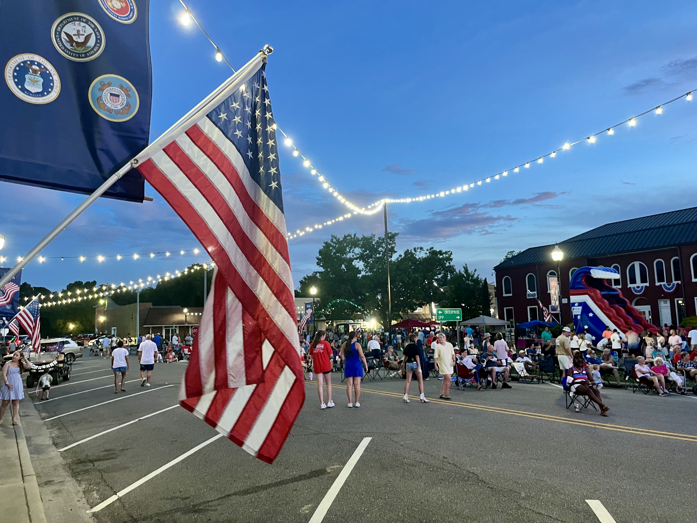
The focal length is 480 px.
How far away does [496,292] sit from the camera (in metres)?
50.5

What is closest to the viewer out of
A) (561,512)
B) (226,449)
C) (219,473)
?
(561,512)

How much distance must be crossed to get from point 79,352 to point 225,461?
143 ft

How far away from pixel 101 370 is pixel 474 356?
20.6 meters

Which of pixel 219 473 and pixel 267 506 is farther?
pixel 219 473

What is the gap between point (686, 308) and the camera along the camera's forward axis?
3700cm

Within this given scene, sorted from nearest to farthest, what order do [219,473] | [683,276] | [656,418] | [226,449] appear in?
[219,473], [226,449], [656,418], [683,276]

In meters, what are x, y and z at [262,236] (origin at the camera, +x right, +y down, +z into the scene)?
(-0.72, -0.21, 4.04)

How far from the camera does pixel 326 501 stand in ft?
17.1

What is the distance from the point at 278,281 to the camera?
397 centimetres

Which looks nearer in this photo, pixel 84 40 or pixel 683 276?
pixel 84 40

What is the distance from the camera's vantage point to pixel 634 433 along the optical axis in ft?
27.0

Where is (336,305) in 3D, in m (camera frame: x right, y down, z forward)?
(-1.53, 5.45, 59.22)

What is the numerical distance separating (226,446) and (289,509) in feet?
10.1

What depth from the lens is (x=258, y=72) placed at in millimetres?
4402

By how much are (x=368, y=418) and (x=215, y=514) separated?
5.10 m

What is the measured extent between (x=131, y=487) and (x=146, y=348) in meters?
11.1

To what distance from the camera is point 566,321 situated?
43312 mm

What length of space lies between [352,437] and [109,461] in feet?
12.5

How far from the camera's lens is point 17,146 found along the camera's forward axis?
3.39m

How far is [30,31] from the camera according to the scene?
3.51 meters

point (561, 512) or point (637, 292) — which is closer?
point (561, 512)

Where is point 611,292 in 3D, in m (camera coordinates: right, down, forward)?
(15.94, 1.88, 28.95)
